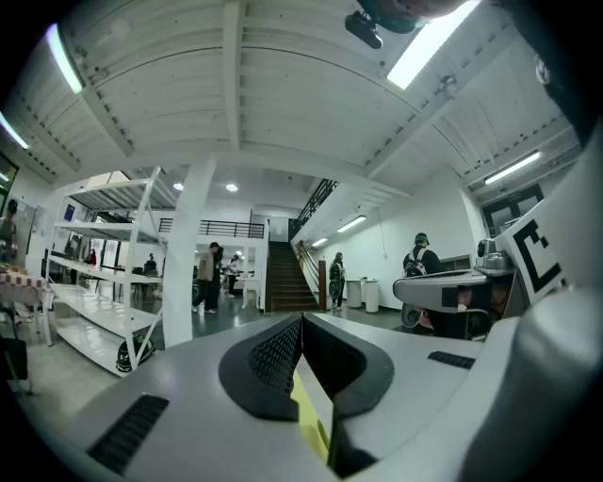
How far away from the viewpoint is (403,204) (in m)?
2.728

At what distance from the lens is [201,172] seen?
1450 millimetres

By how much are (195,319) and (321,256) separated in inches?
186.31

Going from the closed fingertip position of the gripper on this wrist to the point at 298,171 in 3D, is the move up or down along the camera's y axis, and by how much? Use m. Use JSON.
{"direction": "up", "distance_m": 1.119}

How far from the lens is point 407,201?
2.635 meters

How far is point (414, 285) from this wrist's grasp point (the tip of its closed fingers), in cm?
11.9

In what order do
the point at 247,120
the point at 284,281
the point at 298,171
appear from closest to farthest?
the point at 247,120
the point at 298,171
the point at 284,281

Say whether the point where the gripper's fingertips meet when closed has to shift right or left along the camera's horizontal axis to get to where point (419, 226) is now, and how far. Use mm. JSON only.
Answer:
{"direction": "right", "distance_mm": 2362}

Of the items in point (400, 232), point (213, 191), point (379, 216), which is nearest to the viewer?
point (400, 232)

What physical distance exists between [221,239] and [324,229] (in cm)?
518.8

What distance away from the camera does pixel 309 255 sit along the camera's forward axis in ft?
15.985

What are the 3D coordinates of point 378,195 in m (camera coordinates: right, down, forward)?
(1.757, -1.077, 2.940)

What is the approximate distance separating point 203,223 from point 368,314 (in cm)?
822.0

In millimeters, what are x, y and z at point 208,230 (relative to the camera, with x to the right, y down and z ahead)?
(-4920, -660, 6848)

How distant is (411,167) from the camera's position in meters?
1.995

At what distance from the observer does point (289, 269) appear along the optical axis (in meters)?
5.085

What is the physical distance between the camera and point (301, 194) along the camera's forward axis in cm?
792.3

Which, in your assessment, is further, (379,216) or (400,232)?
(379,216)

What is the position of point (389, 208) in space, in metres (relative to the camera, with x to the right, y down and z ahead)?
(2.154, -0.830, 3.112)

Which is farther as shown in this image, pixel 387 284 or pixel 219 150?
pixel 387 284

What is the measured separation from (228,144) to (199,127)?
1.546 ft

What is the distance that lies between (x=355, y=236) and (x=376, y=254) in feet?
3.255

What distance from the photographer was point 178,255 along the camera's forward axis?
119.6cm

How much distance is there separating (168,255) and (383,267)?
3.975 metres

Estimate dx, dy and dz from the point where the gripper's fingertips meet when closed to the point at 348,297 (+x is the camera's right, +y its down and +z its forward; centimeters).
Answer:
(127.2, 146.0, 353.5)

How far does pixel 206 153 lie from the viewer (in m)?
1.521

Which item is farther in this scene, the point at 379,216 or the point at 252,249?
the point at 252,249
